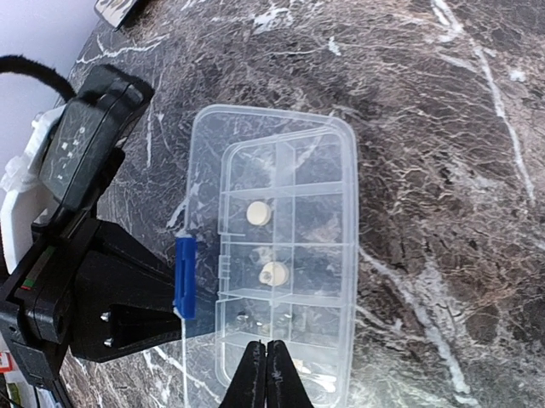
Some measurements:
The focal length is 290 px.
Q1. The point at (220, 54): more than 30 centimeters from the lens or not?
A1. No.

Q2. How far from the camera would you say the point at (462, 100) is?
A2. 10.9 centimeters.

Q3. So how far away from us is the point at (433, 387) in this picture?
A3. 9.7 centimeters.

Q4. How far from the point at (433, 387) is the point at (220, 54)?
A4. 23.9 centimeters.

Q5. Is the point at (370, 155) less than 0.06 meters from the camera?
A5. No.

